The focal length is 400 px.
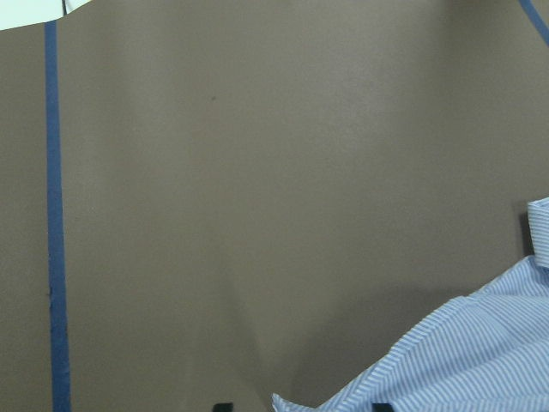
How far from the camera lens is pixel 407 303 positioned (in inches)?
10.05

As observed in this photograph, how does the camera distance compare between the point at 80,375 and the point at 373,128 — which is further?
the point at 373,128

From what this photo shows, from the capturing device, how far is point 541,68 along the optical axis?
33.4cm

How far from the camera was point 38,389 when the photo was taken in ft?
0.756

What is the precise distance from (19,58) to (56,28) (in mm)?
40

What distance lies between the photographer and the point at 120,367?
23.7 centimetres

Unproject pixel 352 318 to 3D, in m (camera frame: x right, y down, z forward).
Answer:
(0.049, 0.070, 0.251)

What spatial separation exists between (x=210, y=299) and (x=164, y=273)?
35 millimetres

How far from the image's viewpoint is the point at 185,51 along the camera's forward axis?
33.1cm

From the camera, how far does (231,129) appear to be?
30.3cm

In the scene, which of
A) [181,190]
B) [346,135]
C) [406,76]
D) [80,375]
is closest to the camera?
[80,375]

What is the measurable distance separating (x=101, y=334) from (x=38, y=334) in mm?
38

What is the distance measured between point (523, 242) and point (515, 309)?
2.31 inches

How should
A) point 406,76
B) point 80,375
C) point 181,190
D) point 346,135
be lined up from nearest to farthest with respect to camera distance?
1. point 80,375
2. point 181,190
3. point 346,135
4. point 406,76

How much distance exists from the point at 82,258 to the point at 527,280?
0.289 meters

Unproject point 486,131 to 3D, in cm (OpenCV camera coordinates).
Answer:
(16.4, -5.9, 30.9)

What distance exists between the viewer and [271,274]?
261mm

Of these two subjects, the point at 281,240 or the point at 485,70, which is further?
the point at 485,70

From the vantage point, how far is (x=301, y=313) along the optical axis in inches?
9.91

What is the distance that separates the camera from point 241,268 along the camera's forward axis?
0.262 metres

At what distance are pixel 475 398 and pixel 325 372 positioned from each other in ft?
0.267

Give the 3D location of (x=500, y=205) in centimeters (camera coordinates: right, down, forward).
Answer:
(16.0, -0.2, 28.3)

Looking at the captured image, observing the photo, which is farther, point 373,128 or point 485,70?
point 485,70
